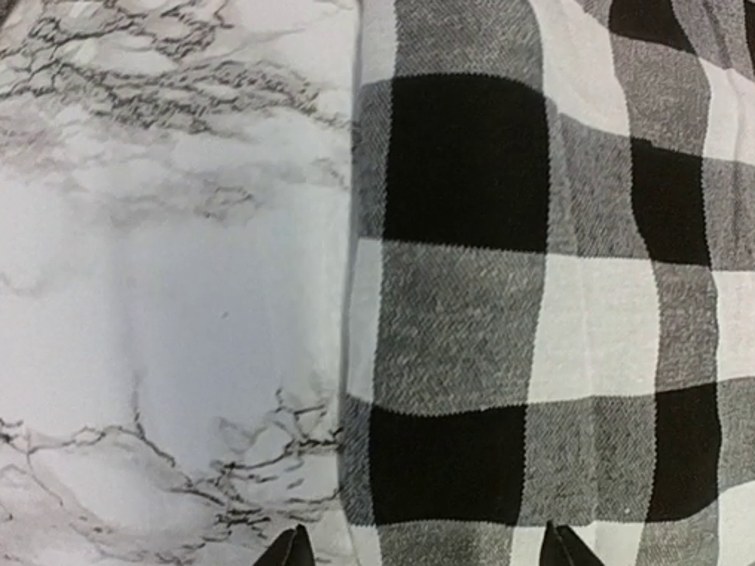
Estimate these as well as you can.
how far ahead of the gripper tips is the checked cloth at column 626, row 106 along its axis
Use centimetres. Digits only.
9.4
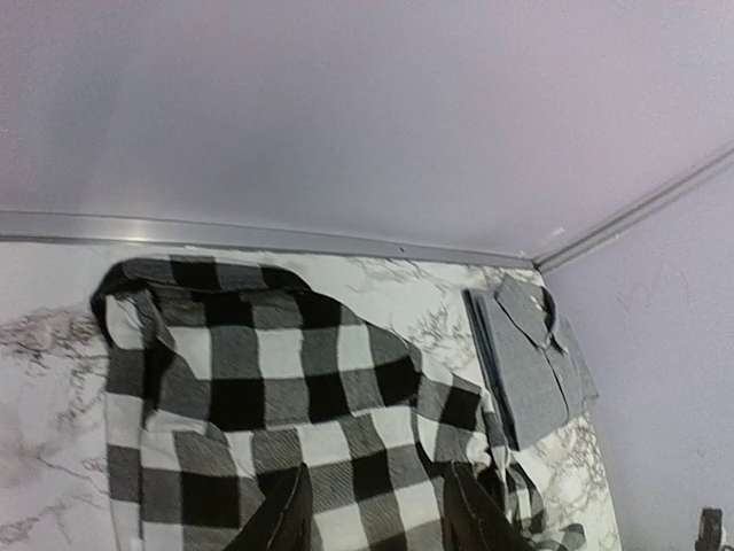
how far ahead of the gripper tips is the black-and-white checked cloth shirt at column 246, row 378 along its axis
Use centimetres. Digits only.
14.9
